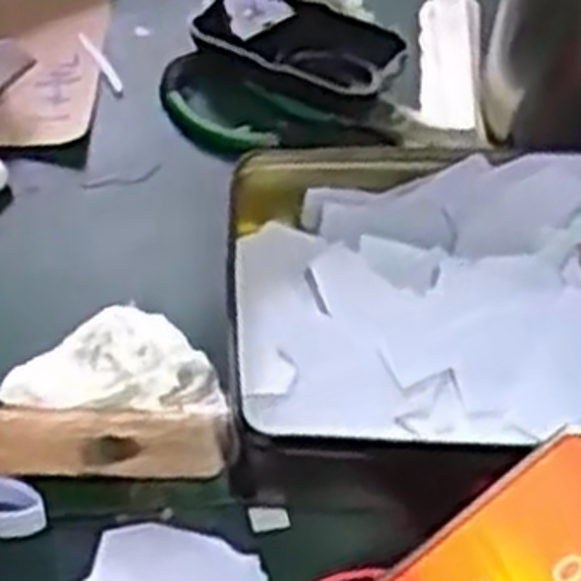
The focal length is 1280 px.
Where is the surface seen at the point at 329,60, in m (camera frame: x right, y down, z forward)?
(0.021, -0.119, 0.664)

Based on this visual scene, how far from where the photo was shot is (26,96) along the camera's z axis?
0.670 metres

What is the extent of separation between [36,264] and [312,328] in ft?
0.485

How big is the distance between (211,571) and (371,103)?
0.249 m

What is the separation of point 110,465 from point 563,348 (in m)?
0.196

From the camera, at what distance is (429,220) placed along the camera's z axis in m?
0.597

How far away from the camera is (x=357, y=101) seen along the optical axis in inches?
25.71

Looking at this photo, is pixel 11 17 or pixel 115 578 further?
pixel 11 17

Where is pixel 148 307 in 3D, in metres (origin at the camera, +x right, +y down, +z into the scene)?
(-0.066, 0.008, 0.603)

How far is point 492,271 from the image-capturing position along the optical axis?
22.85 inches

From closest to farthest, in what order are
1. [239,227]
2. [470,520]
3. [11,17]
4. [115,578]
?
[470,520]
[115,578]
[239,227]
[11,17]

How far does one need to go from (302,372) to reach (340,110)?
167 mm

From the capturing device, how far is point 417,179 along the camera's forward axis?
596 mm

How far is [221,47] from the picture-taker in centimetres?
67.9

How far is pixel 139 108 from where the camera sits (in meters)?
0.678

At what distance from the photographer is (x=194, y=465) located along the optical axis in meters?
0.550

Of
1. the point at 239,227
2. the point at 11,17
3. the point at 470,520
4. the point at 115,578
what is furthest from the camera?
the point at 11,17

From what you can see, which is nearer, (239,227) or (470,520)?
(470,520)

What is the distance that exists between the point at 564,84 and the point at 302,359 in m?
0.200

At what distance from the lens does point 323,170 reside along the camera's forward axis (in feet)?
1.954

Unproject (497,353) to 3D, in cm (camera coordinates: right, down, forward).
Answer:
(8.6, 2.6, 56.1)

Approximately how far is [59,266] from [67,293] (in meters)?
0.017
